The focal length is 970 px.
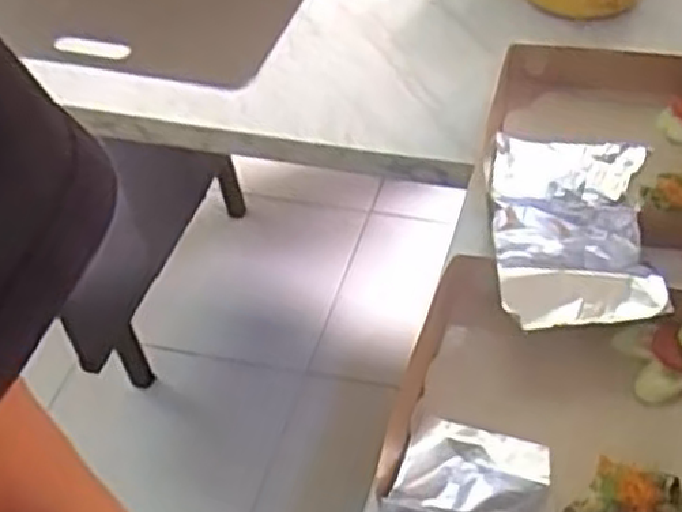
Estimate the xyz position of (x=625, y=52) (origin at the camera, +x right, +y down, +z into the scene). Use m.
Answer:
(0.289, -0.207, 0.950)

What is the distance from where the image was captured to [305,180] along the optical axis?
6.379ft

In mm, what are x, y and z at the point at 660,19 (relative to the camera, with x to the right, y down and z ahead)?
(357, -265, 1039)

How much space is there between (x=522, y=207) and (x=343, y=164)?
23.3cm

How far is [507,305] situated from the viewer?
756 millimetres

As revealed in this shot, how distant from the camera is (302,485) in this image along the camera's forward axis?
161.3 centimetres

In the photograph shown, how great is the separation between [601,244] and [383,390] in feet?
2.86

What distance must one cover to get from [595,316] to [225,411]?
3.474 ft

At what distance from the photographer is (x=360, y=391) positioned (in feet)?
5.43

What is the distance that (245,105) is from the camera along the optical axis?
3.322 ft

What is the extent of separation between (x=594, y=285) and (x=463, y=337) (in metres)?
0.12

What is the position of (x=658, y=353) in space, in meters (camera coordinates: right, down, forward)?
(0.253, 0.078, 0.750)

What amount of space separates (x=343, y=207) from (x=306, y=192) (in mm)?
81

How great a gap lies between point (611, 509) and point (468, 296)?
21.7 centimetres

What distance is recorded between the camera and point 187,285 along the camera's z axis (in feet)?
6.17

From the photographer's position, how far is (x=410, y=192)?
187.5 cm

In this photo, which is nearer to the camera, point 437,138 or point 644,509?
point 644,509

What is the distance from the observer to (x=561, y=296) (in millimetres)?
743

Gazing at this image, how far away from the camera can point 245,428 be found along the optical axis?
66.13 inches
